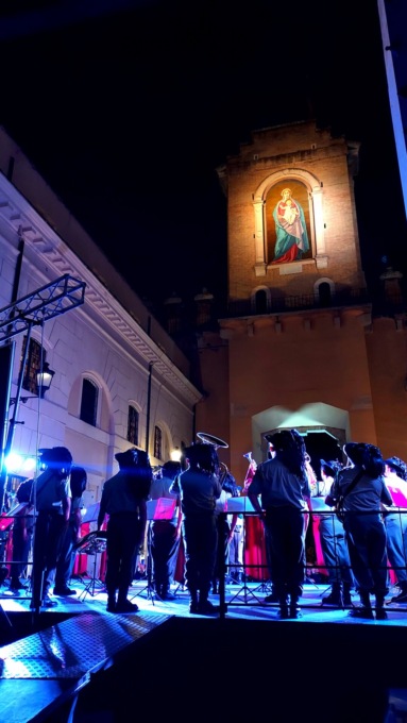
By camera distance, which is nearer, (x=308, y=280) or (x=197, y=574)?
(x=197, y=574)

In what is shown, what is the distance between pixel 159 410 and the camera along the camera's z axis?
2338 cm

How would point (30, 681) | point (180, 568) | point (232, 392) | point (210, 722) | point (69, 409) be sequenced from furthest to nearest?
point (232, 392)
point (69, 409)
point (180, 568)
point (210, 722)
point (30, 681)

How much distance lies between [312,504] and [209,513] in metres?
4.78

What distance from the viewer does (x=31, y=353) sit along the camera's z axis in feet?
45.6

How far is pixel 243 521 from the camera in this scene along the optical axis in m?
10.4

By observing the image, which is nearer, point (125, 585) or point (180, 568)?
point (125, 585)

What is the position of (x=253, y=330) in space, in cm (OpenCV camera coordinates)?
(233, -147, 2417)

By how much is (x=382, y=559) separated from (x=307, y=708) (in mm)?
1918

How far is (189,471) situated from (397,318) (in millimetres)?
19936

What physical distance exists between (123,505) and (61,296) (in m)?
4.85

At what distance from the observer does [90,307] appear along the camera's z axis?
16.9 m

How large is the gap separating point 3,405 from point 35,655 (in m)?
2.61

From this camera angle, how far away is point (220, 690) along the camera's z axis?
242 inches

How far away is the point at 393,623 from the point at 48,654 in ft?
12.6

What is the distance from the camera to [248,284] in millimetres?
25078

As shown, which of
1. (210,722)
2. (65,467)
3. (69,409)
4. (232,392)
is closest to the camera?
(210,722)

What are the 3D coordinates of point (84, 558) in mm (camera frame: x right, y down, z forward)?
(-3294, 5456, 14312)

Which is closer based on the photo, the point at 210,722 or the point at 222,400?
the point at 210,722

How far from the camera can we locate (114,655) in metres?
4.23

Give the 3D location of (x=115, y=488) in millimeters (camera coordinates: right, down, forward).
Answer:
(-1188, 1710, 6965)

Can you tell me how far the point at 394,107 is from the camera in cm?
233

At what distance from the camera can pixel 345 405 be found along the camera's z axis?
22.2 metres
